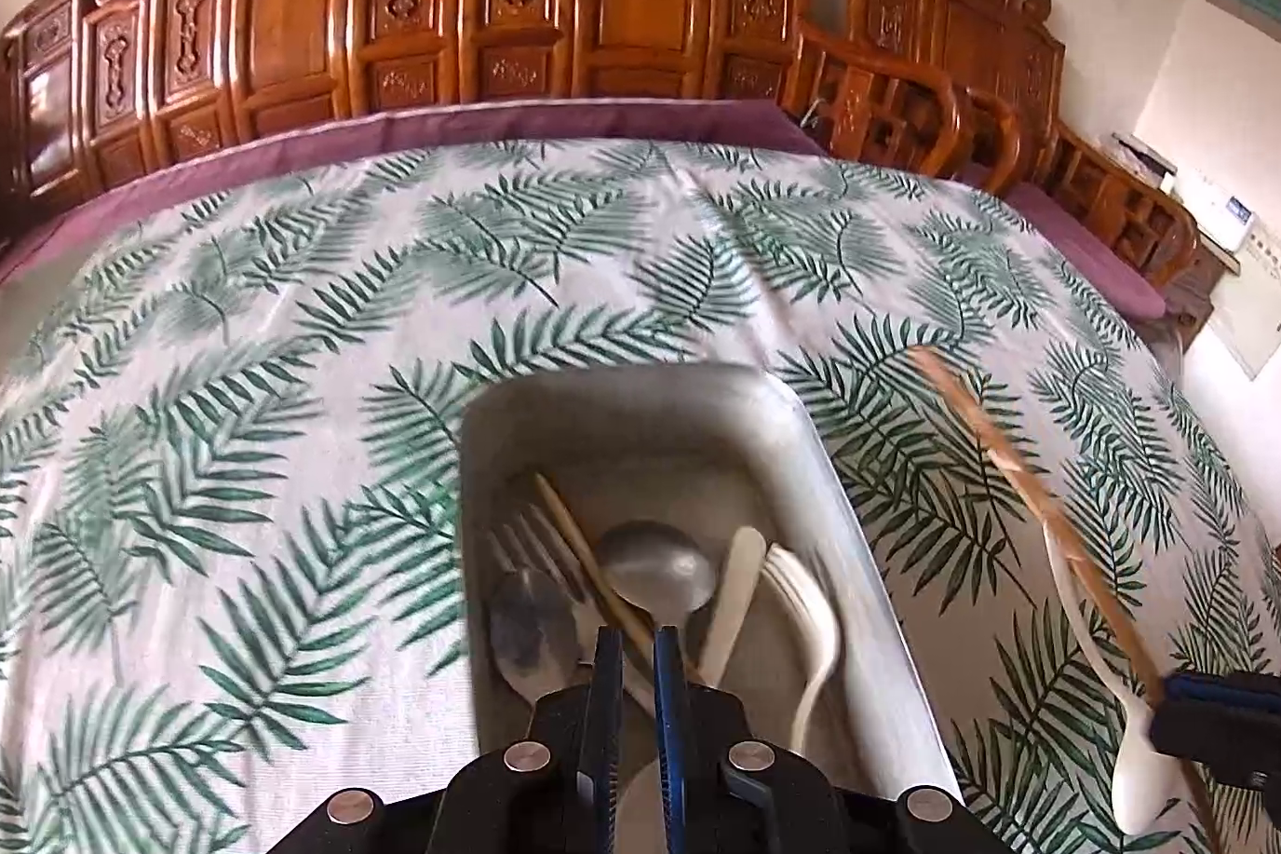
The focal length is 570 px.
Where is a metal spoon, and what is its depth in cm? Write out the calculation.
Location: (654, 576)
Edge pixels: (611, 530), (702, 607)
Span in pixels = sqrt((702 - 611)^2 + (607 - 530)^2) = 119 px
Actual span: about 4.6 cm
Depth = focal length * actual span / span in pixels = 570 * 4.6 / 119 = 22.0 cm
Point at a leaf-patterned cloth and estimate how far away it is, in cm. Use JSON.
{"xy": [221, 475], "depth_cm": 22.1}
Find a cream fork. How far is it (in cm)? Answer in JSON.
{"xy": [802, 603], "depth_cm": 20.0}
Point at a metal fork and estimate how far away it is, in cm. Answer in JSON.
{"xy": [528, 540], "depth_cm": 20.7}
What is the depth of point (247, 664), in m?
0.17
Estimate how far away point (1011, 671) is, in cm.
20.6
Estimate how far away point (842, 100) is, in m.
0.79
